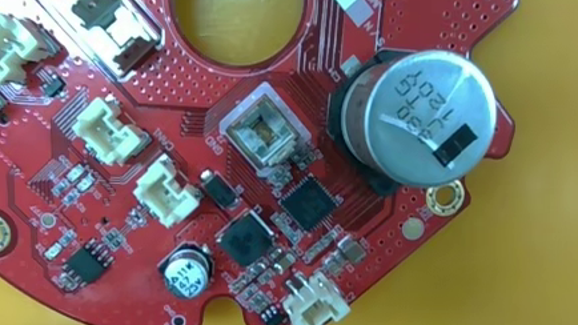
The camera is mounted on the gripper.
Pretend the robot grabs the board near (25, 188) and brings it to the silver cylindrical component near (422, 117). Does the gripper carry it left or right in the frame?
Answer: right
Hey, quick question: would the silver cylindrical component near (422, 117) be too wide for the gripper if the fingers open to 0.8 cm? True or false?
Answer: true
